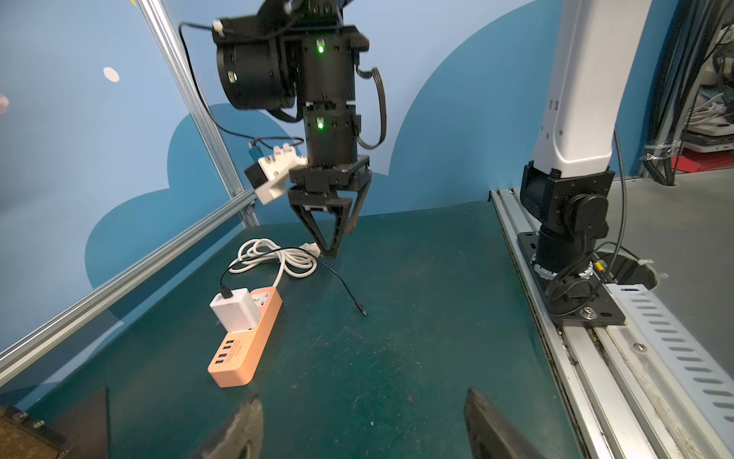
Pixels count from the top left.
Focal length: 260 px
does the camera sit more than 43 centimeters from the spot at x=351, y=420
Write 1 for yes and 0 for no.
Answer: 0
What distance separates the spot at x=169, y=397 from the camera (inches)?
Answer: About 13.1 inches.
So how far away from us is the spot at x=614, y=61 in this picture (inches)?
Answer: Roughly 9.2 inches from the viewpoint.
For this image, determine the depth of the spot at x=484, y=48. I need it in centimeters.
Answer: Roughly 48.0 centimeters.
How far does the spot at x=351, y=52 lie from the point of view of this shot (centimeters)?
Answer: It's roughly 22.4 centimeters from the lens.
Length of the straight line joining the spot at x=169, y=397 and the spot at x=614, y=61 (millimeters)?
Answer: Estimated: 596 millimeters.
